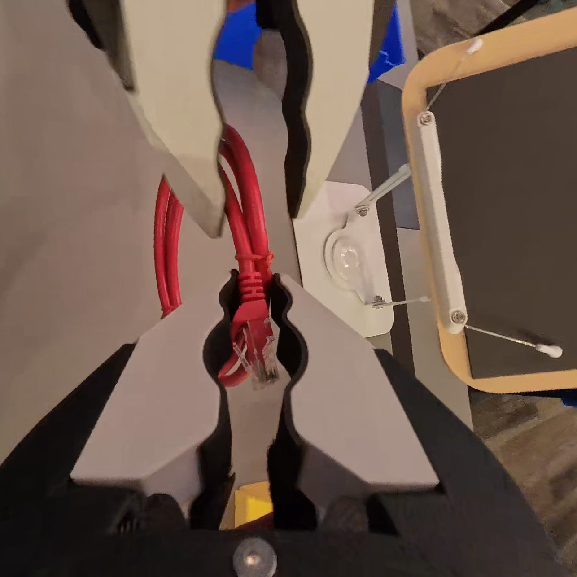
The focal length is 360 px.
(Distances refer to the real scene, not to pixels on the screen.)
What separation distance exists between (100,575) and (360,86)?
0.475 feet

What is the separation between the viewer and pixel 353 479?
63 millimetres

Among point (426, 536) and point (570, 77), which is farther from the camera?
point (570, 77)

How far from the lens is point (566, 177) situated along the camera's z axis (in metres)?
0.36

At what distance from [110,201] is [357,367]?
1.116 ft

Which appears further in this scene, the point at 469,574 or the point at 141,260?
the point at 141,260

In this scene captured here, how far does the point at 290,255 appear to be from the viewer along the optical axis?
0.47 meters

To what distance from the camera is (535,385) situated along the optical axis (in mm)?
355

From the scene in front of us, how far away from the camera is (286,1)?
111 mm

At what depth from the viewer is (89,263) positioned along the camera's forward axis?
32.5 centimetres

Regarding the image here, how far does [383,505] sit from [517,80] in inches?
17.02

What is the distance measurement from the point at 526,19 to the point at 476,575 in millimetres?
4276

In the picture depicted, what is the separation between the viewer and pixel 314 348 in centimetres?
9.5

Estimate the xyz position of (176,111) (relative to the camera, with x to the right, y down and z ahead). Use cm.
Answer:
(-3.4, -5.1, 10.7)

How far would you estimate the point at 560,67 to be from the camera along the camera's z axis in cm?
37.1

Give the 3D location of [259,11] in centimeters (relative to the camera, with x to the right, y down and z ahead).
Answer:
(-1.2, -9.6, 13.3)

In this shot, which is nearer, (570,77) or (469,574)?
(469,574)
